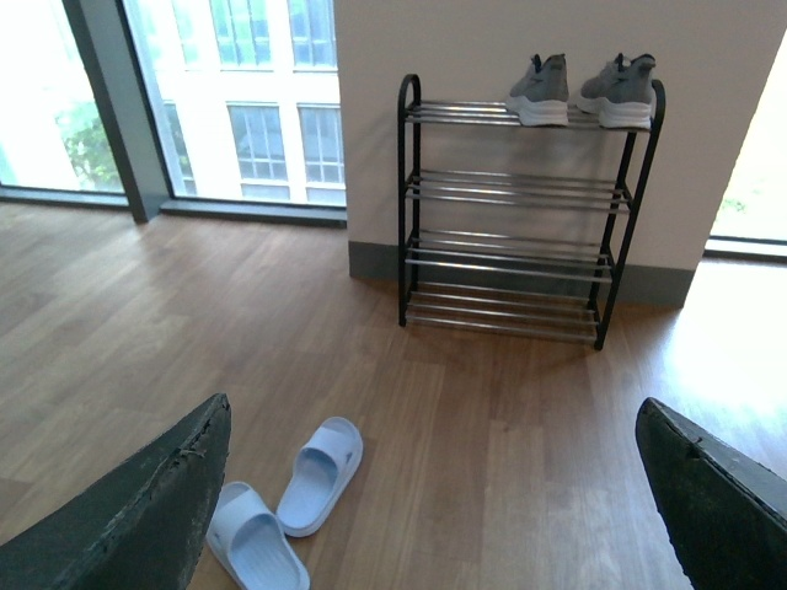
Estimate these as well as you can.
width of the grey knit sneaker at (x=536, y=98), in mm?
Answer: Roughly 103 mm
At what distance from the camera does the grey knit sneaker at (x=536, y=98) appear, in mm?
Answer: Roughly 831 mm
